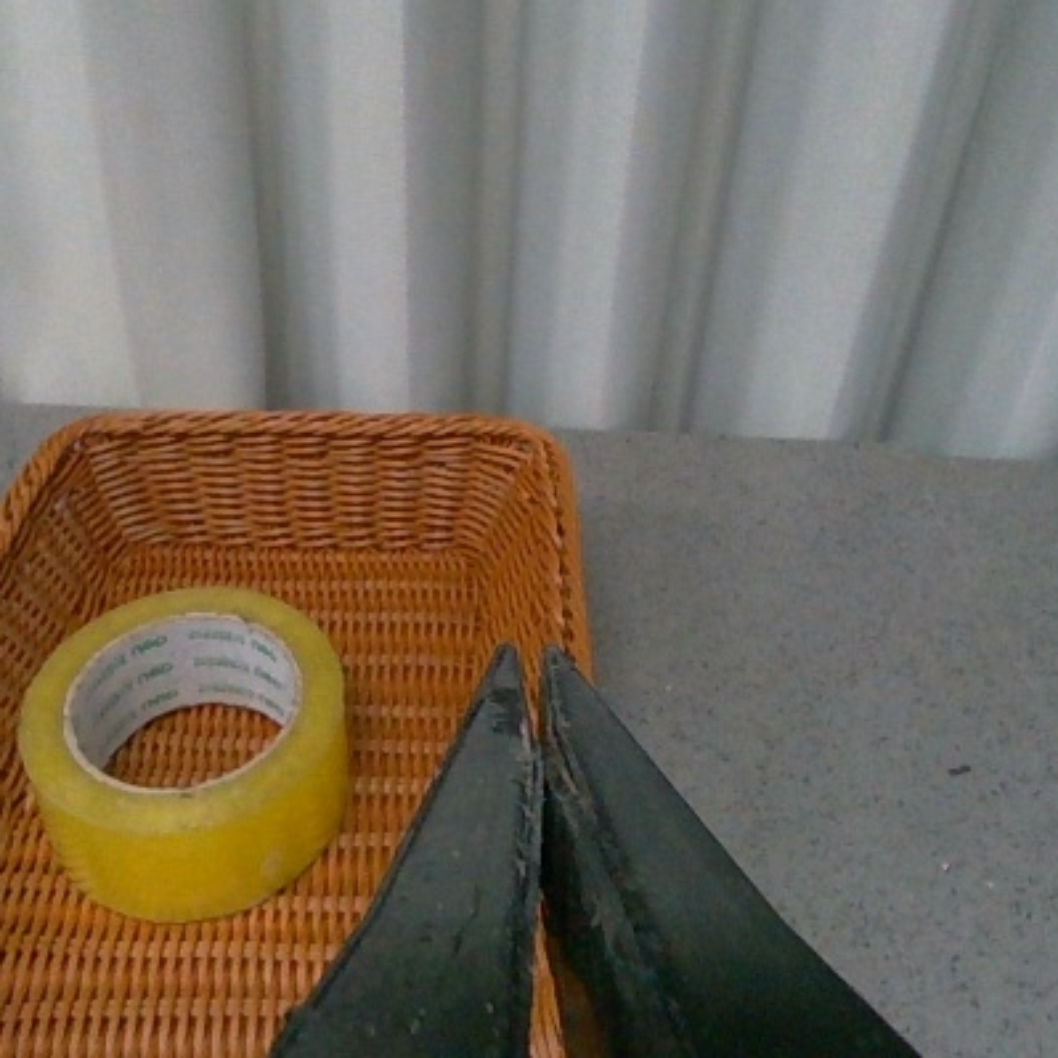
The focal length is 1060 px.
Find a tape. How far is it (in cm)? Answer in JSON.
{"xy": [192, 852], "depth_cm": 33.0}
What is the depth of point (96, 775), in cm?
33.6
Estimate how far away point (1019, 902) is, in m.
0.37
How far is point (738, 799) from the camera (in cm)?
40.7
